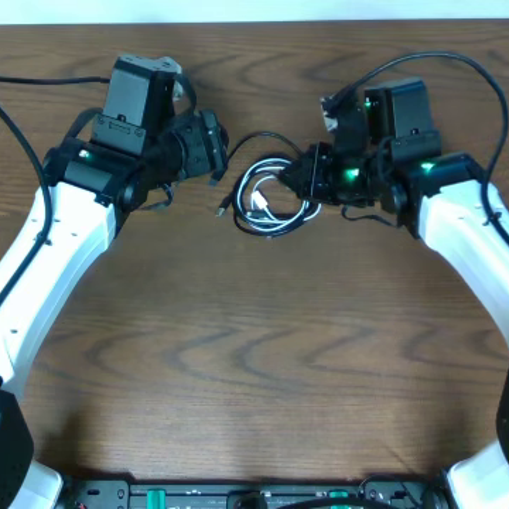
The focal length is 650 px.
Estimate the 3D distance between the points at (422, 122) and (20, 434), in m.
0.47
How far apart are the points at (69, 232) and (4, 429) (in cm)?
15.7
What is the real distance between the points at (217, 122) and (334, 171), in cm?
14.9
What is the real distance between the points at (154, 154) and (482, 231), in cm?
30.3
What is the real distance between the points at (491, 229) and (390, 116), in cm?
17.5
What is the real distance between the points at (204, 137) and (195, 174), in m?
0.04
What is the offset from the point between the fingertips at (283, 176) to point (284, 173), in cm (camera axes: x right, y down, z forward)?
0.0, -0.2, -1.0
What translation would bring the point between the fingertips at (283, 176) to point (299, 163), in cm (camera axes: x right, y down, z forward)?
1.4, -1.1, -3.6
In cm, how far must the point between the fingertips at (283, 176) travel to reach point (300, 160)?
4.5
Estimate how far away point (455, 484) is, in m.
0.66
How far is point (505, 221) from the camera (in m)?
0.54
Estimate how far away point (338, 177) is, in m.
0.73
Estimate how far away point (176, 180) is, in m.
0.71
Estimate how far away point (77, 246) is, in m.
0.50
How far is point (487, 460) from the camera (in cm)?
59.2
